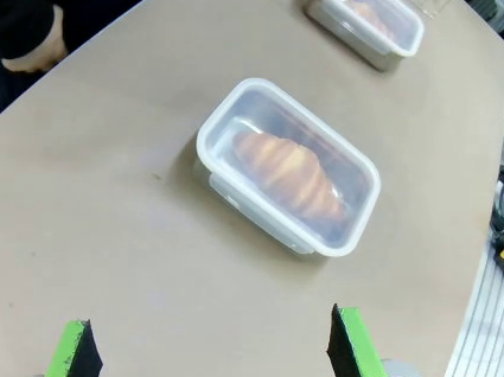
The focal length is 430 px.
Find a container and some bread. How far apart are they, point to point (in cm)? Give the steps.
Container: pixel (305, 185), depth ≈ 44.0 cm
Bread: pixel (287, 171), depth ≈ 43.8 cm
Offset in the image plane ≈ 2.4 cm
Depth offset = 44.0 - 43.8 = 0.2 cm
Straight-line distance = √(offset in the image plane² + depth offset²) = √(2.4² + 0.2²) = 2.4 cm
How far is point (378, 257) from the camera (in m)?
0.483
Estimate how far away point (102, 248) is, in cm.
39.6
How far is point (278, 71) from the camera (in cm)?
54.2
